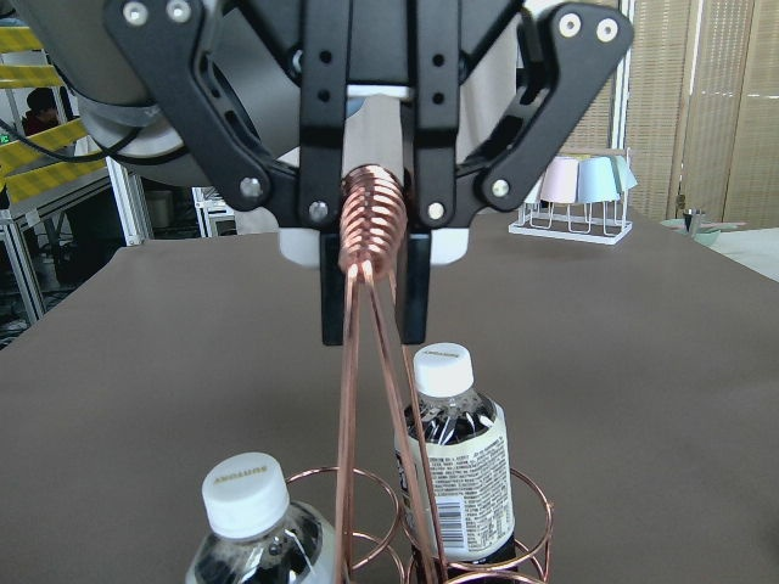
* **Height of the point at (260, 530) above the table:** 20.6 cm.
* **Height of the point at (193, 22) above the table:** 37.0 cm.
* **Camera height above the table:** 35.7 cm.
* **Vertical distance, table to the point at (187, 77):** 35.8 cm.
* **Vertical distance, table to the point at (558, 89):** 34.9 cm.
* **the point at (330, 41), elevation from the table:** 36.4 cm.
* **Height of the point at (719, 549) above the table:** 0.0 cm.
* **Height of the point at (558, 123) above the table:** 34.0 cm.
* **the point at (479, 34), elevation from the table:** 36.3 cm.
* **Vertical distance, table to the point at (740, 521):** 0.0 cm.
